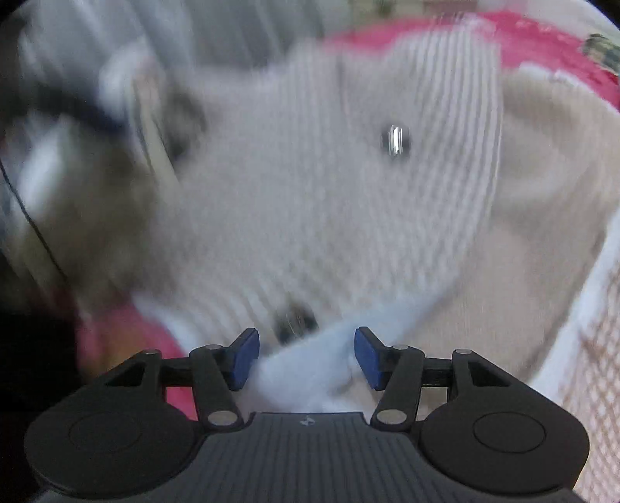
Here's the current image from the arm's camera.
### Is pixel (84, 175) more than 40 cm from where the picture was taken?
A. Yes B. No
B

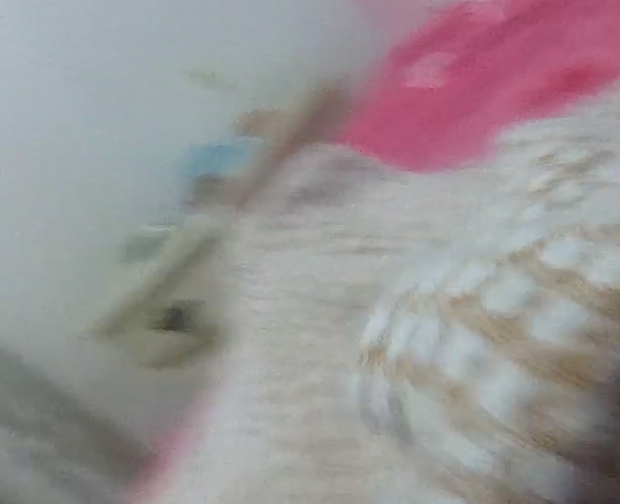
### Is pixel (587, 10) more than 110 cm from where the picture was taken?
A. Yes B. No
B

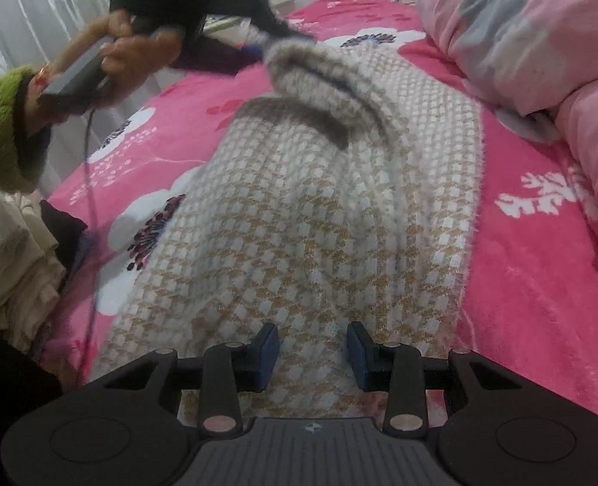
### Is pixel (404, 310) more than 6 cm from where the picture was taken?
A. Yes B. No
A

